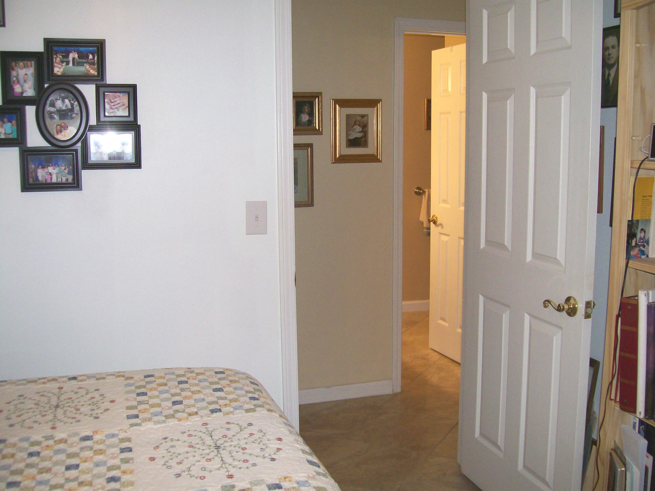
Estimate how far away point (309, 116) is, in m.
3.548
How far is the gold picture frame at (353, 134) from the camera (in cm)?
365.4
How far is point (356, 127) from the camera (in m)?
3.641
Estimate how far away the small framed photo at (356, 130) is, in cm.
365.4
